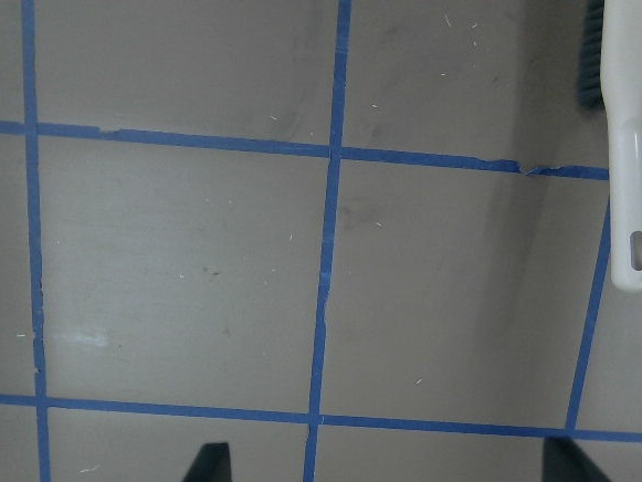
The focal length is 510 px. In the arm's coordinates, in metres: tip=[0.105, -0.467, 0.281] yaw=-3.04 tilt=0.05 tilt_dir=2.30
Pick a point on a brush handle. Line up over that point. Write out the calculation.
Brush handle: pixel (631, 21)
Where the gripper would land: (351, 286)
Offset right in the picture ~ 0.195 m
Offset up in the picture ~ 0.194 m
Picture right, in the arm's axes = (cos(yaw), sin(yaw)) = (cos(-3.04), sin(-3.04)) = (-0.995, -0.101)
Picture up, in the arm's axes = (-sin(yaw), cos(yaw)) = (0.101, -0.995)
Move = offset right * picture right + offset up * picture up = 0.195 * (-0.995, -0.101) + 0.194 * (0.101, -0.995) = (-0.174, -0.213) m
New position = tip + move = (0.105, -0.467) + (-0.174, -0.213) = (-0.069, -0.680) m
Distance to move = sqrt((-0.174)**2 + (-0.213)**2) = 0.275 m
Lined up before the move (within 0.02 m)? 0.275 >= 0.02, so no
